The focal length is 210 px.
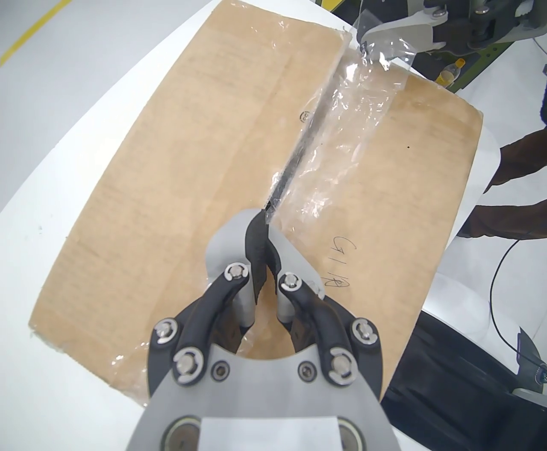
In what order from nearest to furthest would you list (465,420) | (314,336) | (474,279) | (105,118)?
(314,336) < (105,118) < (465,420) < (474,279)

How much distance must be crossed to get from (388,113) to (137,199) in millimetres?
196

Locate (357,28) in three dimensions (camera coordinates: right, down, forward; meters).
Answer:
(0.071, -0.155, 0.147)

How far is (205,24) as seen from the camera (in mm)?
160

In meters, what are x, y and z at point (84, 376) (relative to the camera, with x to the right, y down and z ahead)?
(-0.271, 0.222, 0.277)

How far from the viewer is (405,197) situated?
142mm

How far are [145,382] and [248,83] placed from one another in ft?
0.730

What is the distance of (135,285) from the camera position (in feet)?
0.441

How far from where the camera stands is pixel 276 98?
152 mm

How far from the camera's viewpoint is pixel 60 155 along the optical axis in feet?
1.049

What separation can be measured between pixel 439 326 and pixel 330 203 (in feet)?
2.177

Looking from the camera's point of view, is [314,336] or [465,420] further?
[465,420]

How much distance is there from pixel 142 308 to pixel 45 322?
0.075 metres

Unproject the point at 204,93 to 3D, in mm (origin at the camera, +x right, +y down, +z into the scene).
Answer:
(-48, -103, 153)

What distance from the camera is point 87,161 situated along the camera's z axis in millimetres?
319

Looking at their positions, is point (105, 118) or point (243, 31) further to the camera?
point (105, 118)

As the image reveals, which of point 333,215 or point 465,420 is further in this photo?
point 465,420

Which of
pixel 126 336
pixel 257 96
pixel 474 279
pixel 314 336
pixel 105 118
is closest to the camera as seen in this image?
pixel 314 336

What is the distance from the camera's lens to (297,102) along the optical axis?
151 mm

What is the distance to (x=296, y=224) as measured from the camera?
0.458 ft

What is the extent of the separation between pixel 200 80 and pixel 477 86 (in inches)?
39.72

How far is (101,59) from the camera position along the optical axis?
0.437m

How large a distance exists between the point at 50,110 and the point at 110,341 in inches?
23.47
